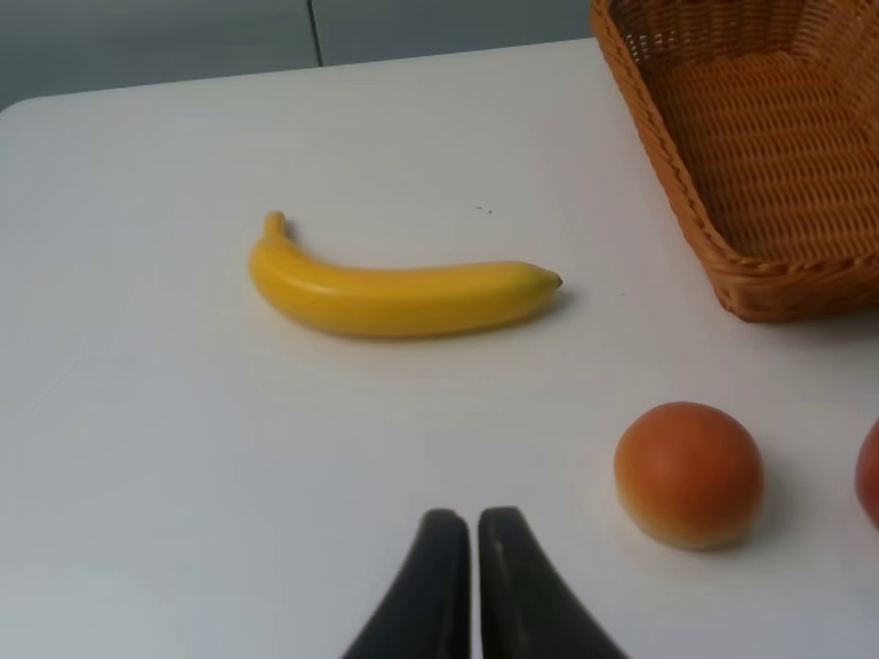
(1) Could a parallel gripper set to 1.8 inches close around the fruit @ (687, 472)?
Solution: nope
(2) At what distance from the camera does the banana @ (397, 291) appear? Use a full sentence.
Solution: The banana @ (397, 291) lies at roughly 18.0 inches from the camera.
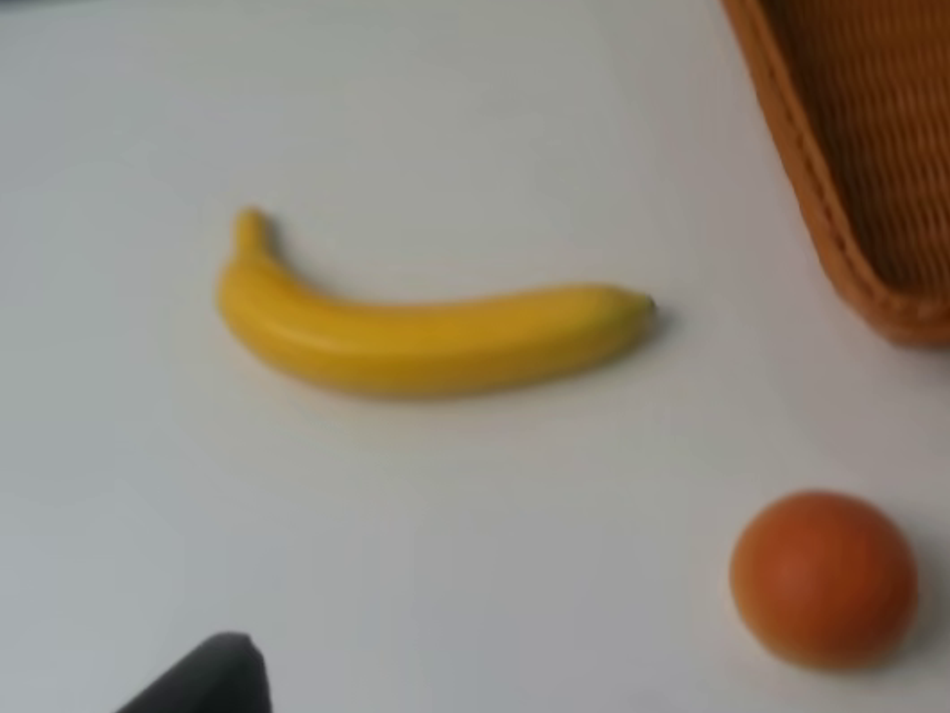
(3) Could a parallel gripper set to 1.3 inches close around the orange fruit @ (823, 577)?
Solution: nope
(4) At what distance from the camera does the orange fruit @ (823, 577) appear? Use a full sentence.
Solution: The orange fruit @ (823, 577) lies at roughly 14.7 inches from the camera.
